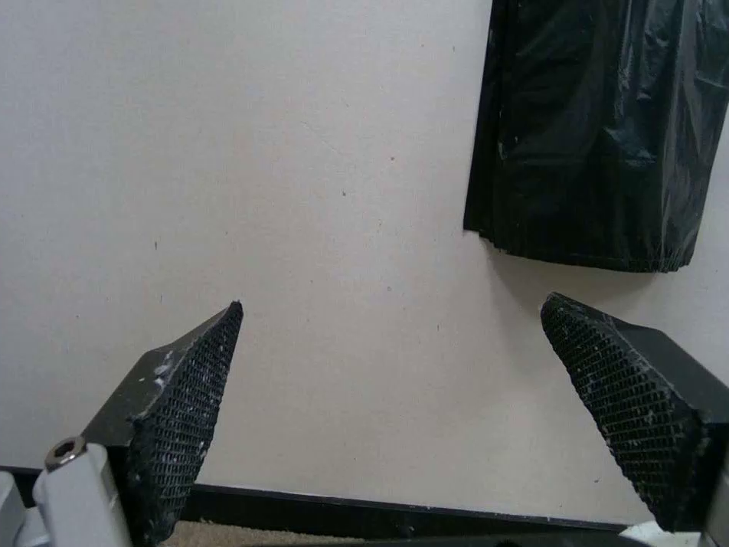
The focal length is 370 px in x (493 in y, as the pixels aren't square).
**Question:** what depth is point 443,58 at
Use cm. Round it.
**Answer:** 47 centimetres

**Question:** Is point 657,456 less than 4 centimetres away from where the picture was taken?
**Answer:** no

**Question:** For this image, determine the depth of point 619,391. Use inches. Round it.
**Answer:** 4 inches

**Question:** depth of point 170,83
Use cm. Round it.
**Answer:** 48 centimetres

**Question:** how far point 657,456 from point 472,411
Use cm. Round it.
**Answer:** 51 centimetres

